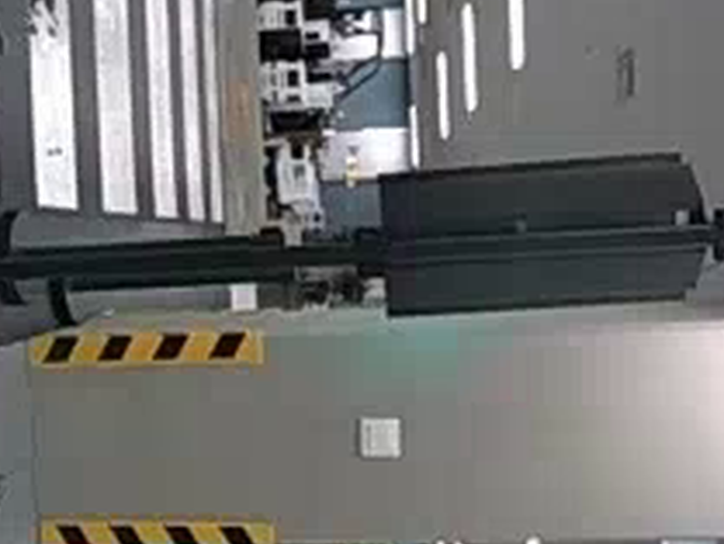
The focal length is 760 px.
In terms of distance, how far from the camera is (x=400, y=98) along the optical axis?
966.8 cm

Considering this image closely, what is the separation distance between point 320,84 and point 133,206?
6.033m

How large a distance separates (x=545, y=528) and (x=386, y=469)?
1.782 feet

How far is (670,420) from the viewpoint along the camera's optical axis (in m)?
2.513

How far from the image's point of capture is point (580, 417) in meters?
2.505

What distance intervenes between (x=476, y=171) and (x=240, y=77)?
6507 millimetres

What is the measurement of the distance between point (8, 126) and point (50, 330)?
765 millimetres

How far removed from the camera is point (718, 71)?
137.55 inches

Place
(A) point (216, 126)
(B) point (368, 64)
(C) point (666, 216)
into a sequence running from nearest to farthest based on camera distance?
(C) point (666, 216) → (A) point (216, 126) → (B) point (368, 64)

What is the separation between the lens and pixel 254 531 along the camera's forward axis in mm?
2483

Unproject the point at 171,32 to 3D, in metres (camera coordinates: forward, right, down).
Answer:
(4.853, -1.273, -1.590)

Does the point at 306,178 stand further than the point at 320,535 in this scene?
Yes

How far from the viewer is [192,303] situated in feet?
17.109

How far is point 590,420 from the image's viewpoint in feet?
8.223

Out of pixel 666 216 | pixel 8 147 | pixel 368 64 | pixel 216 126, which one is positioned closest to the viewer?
pixel 666 216

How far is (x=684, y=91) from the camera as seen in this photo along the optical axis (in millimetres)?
3824

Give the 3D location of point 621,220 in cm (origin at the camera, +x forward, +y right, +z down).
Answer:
(175.2, 57.1, -11.7)

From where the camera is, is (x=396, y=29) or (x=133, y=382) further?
(x=396, y=29)

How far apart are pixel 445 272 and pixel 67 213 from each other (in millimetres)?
1771

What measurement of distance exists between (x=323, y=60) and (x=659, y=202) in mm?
8109

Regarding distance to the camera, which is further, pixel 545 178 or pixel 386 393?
pixel 386 393

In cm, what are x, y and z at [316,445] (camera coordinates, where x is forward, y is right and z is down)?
(248.0, -15.6, 56.9)

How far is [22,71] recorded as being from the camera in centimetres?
249.4
